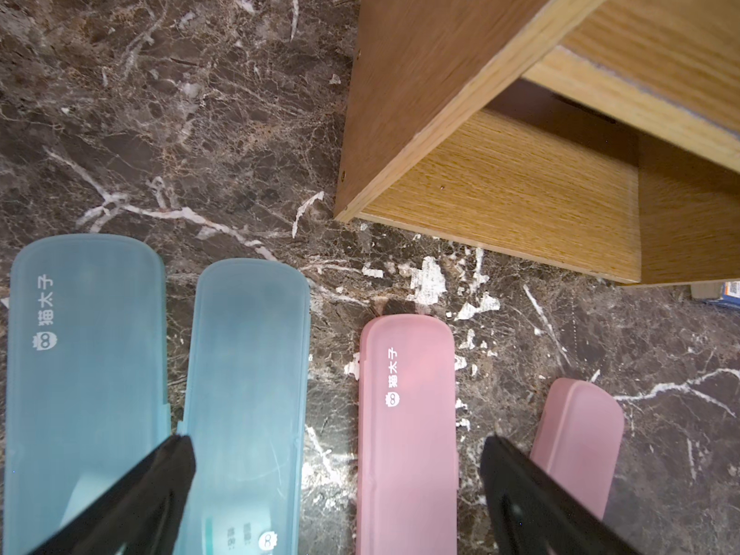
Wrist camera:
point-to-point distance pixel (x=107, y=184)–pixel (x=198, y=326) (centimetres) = 10.6
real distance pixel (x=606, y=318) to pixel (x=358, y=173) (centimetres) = 30.7
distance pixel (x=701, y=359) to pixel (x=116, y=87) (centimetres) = 62.1
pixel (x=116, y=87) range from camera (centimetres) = 19.1
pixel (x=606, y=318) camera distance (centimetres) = 34.9
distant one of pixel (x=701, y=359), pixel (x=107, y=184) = pixel (x=701, y=359)
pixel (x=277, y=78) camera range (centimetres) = 23.6
